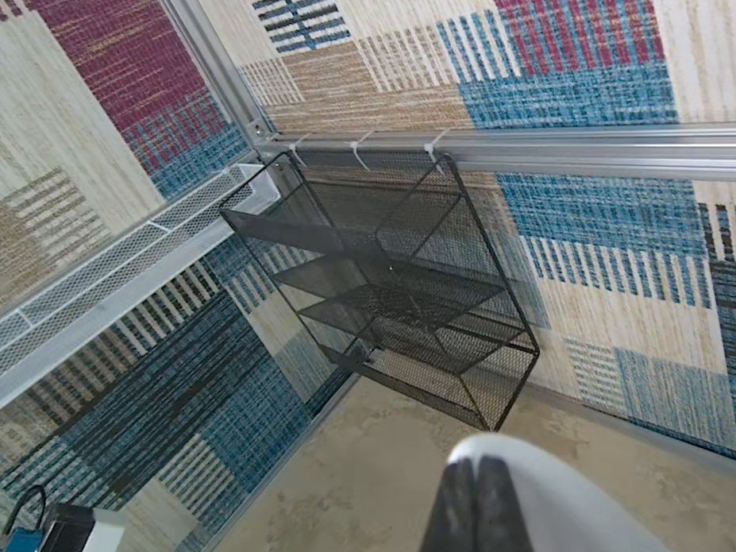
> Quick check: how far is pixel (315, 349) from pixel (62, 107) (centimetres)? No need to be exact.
approx 51 cm
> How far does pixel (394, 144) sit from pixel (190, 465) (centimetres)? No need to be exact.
I get 57 cm.
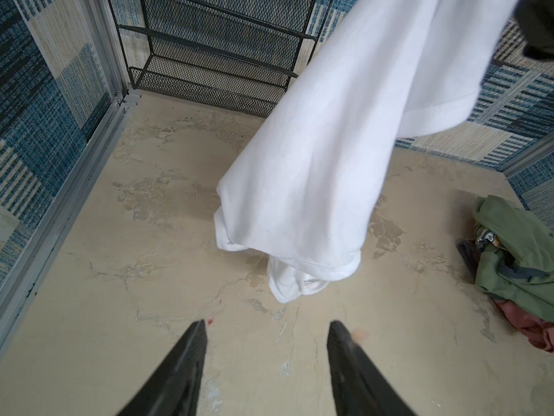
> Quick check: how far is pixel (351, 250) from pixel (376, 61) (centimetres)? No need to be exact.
approx 13 cm
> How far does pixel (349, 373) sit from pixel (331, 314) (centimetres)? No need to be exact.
I get 38 cm.
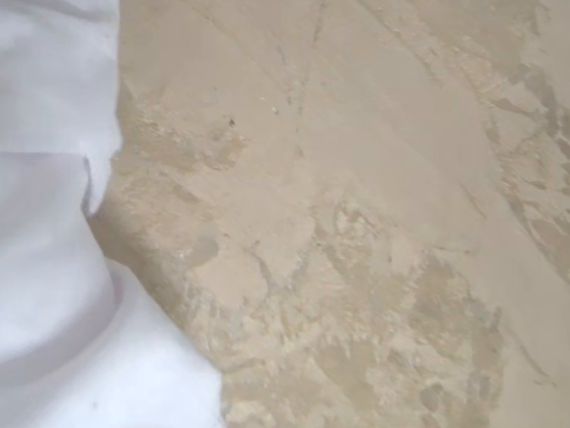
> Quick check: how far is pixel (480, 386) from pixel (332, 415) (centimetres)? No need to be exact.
approx 10 cm
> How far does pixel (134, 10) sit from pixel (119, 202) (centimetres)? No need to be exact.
I get 8 cm.
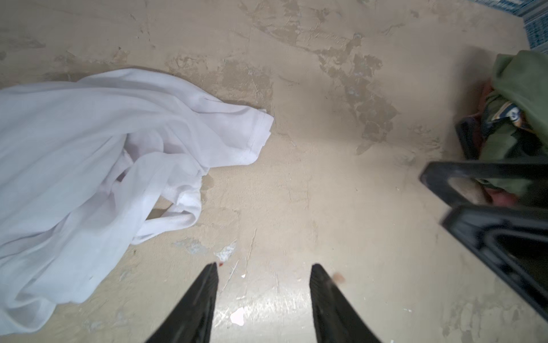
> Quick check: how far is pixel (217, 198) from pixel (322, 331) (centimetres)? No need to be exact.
approx 19 cm
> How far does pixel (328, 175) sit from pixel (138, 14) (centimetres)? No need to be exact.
I get 33 cm.
